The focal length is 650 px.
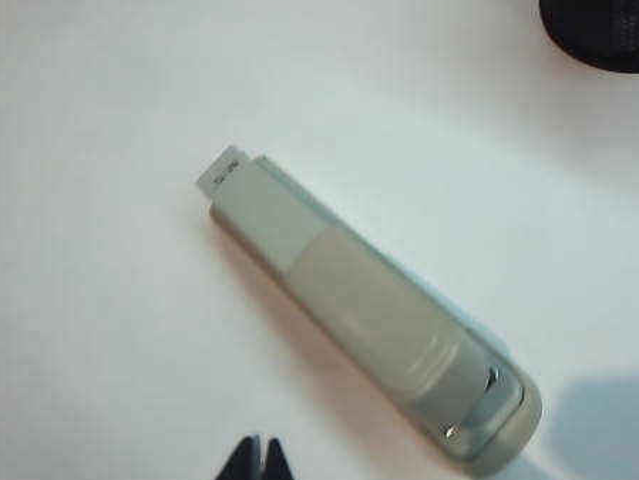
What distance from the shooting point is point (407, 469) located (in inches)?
8.76

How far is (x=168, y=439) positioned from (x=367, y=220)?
0.118m

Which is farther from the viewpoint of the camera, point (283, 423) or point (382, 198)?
point (382, 198)

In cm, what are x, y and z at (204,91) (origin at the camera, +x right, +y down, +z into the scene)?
(-6.1, -7.8, 33.6)

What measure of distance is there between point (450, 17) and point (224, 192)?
0.131 meters

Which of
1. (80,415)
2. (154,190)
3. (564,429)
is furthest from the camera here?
(154,190)

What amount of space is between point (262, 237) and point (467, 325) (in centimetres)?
8.0

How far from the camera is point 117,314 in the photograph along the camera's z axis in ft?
0.983

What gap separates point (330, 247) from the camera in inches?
8.30

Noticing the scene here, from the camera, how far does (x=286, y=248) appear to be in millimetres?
224

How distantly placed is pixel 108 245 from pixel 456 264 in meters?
0.172

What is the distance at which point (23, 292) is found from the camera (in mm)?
329

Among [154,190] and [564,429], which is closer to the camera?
[564,429]

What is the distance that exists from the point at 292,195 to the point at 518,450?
0.114 metres

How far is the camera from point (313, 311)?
0.209m

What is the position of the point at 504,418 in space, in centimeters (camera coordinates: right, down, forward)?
(5.9, 5.7, 21.1)

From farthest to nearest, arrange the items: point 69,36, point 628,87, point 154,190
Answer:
1. point 69,36
2. point 154,190
3. point 628,87

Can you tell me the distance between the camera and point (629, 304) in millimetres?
215

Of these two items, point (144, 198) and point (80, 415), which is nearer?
point (80, 415)

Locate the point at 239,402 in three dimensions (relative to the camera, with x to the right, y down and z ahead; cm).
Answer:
(-3.1, 6.3, 25.7)

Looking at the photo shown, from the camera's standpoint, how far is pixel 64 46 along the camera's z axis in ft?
1.319

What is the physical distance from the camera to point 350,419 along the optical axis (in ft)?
0.777

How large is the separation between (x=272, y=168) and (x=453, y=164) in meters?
0.083
